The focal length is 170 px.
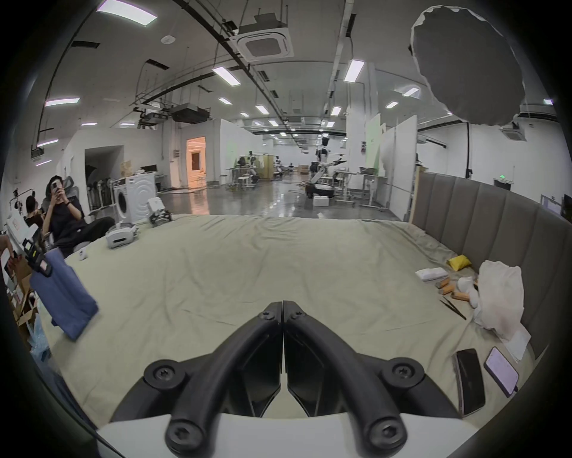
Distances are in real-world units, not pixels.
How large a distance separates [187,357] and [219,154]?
727.5 cm

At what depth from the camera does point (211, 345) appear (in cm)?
25.6

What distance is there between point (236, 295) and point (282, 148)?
7.180m

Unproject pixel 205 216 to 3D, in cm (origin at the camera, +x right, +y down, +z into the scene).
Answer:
(-54.0, -8.8, 104.7)

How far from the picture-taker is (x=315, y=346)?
61 mm

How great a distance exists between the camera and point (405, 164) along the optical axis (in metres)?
2.246

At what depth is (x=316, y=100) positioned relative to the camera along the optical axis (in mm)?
5918

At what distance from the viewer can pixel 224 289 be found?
41.6 cm

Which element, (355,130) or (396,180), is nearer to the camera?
(396,180)

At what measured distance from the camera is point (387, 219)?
2.629 m

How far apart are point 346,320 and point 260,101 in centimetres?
802.7

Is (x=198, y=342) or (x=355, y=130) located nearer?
(x=198, y=342)

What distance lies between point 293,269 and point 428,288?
441mm

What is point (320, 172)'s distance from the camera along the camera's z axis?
3.920m

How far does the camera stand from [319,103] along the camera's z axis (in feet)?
19.558

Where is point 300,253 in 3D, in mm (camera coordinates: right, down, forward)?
(52, 88, 609)

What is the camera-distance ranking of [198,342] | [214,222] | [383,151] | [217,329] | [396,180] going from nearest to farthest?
[198,342]
[217,329]
[214,222]
[396,180]
[383,151]

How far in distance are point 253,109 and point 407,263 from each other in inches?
319.63

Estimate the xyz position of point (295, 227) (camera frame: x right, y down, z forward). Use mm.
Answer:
(48, -8, 863)

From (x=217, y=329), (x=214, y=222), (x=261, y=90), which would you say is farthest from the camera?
(x=261, y=90)

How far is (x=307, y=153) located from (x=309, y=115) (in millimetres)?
1875

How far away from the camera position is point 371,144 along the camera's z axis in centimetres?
345.8

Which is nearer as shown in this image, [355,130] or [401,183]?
[401,183]
